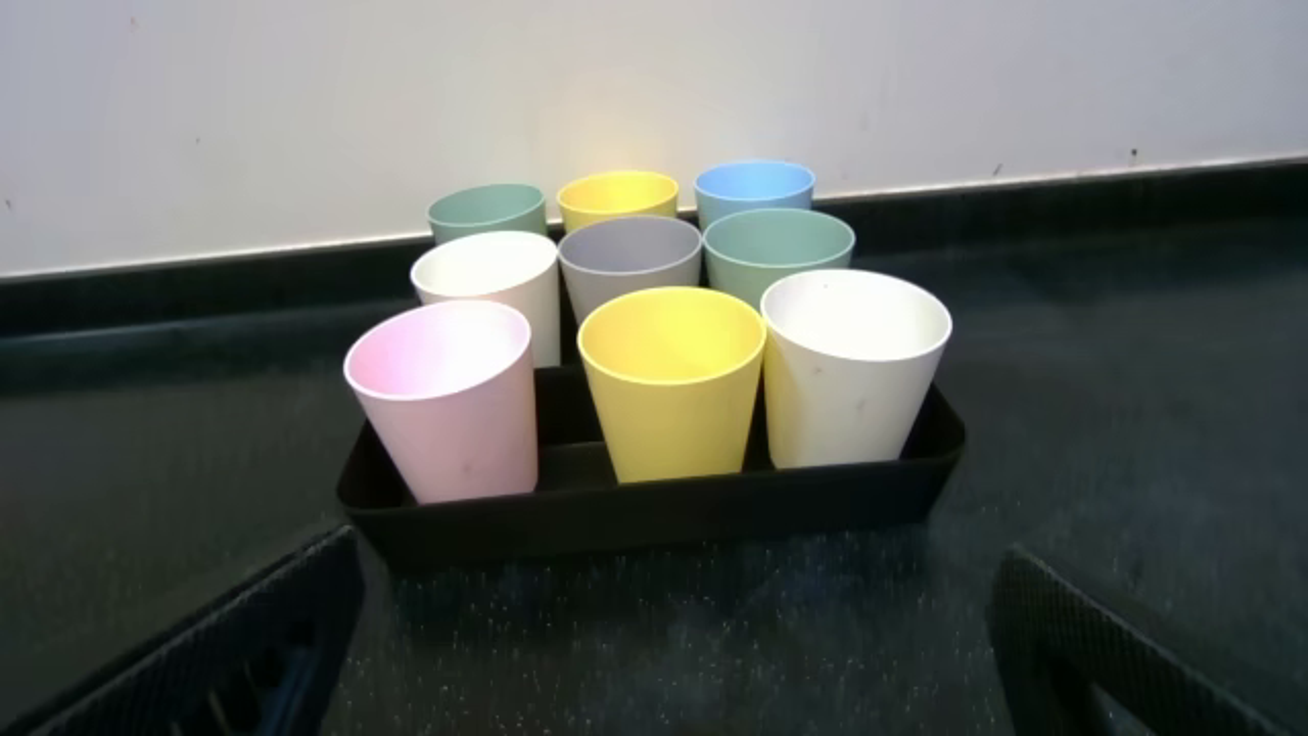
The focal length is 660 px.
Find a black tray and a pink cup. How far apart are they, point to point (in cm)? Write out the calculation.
Black tray: pixel (616, 520), depth ≈ 29.4 cm
Pink cup: pixel (444, 399), depth ≈ 26.3 cm
Gap in the image plane ≈ 8.7 cm
Depth gap = 29.4 − 26.3 = 3.1 cm
Straight-line distance = √(gap in the image plane² + depth gap²) = √(8.7² + 3.1²) = 9.2 cm
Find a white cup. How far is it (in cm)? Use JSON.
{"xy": [853, 364], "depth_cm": 27.3}
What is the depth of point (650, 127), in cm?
54.0
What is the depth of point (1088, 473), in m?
0.34
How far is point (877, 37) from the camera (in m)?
0.52
